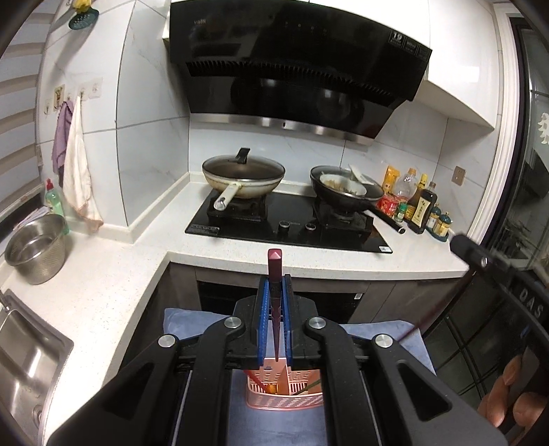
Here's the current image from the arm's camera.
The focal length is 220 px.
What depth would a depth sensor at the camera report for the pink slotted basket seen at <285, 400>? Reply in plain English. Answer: The camera is 25.3 cm from the pink slotted basket seen at <285, 400>.
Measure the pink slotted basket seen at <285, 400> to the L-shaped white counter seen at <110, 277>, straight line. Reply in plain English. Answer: Straight line: 51.2 cm.
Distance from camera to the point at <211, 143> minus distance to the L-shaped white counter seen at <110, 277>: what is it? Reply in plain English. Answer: By about 55.8 cm.
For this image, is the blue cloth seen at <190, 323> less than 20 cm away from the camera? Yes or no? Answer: no
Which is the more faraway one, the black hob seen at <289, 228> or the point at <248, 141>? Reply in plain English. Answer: The farther one is the point at <248, 141>.
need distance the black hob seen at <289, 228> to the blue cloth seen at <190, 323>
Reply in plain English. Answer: Somewhere around 44.2 cm.
